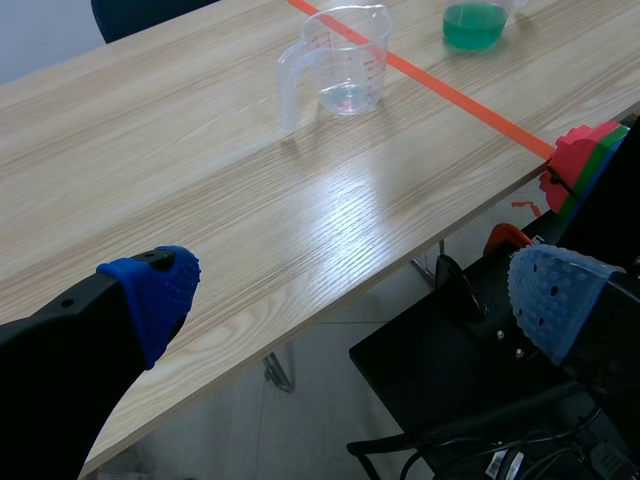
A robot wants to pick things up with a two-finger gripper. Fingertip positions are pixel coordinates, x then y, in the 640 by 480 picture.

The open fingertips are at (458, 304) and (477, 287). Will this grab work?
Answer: Yes

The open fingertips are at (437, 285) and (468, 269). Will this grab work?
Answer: Yes

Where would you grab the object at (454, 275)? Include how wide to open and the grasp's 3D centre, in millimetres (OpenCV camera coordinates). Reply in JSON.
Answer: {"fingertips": [[440, 287], [471, 276]], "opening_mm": 46, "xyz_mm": [185, 46, 544]}

